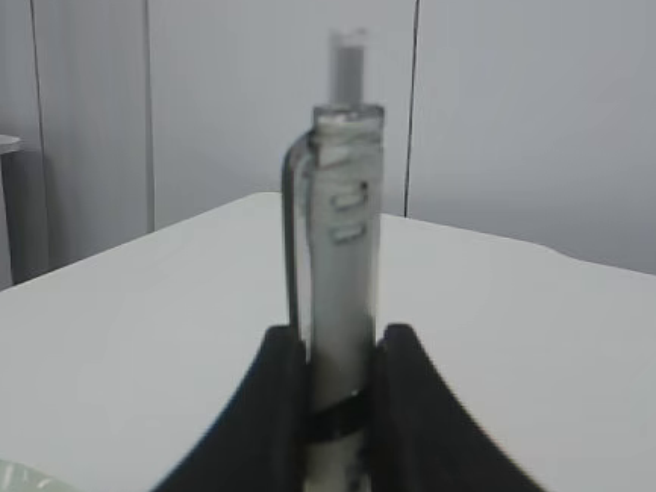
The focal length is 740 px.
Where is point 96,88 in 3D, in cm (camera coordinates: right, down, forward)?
(-39.2, -26.7, 125.3)

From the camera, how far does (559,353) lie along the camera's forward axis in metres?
0.608

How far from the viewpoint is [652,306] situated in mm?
690

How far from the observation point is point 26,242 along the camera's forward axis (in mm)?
1516

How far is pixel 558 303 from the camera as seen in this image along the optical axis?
69.8 cm

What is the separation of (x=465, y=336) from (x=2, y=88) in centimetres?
112.6

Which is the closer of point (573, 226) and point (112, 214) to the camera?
point (573, 226)

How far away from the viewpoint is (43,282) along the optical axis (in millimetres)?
747

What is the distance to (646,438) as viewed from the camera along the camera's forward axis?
1.644ft

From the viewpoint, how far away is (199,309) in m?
0.685

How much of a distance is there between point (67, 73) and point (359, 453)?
1.296 meters

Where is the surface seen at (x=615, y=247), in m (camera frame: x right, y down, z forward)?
(0.338, 0.001, 0.871)

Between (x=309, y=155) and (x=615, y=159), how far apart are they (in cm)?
80.7

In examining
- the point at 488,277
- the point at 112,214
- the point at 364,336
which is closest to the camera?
the point at 364,336

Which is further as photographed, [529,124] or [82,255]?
[82,255]

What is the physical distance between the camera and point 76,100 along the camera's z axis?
1.294 meters

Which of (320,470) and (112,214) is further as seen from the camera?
(112,214)

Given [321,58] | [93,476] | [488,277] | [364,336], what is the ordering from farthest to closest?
1. [321,58]
2. [488,277]
3. [93,476]
4. [364,336]

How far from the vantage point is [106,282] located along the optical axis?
29.38 inches

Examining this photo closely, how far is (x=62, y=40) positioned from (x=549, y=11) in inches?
32.85

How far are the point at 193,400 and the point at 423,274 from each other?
0.995ft

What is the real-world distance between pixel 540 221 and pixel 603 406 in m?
0.399

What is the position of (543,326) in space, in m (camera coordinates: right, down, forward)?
(0.188, 0.070, 0.655)
